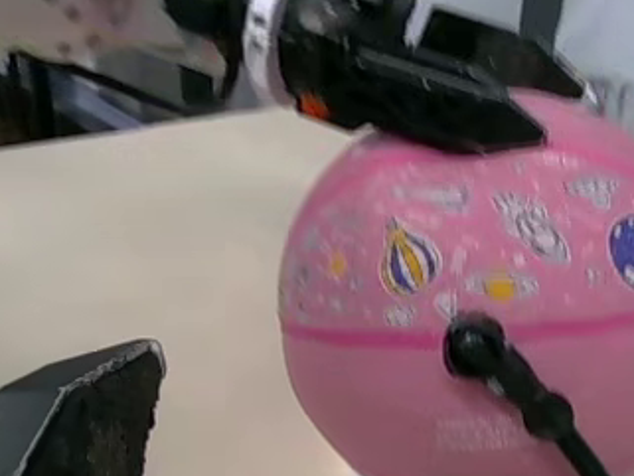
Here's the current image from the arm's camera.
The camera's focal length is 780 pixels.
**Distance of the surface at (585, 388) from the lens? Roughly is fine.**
10 inches.

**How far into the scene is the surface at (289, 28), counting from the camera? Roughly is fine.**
12 inches.

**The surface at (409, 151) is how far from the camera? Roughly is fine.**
11 inches.

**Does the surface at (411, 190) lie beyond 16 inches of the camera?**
No.

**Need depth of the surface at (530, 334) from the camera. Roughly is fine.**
10 inches.

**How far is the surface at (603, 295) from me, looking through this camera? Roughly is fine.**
10 inches.

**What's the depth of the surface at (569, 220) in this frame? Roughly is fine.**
10 inches.

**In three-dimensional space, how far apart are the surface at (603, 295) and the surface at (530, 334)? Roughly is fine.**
1 inch.

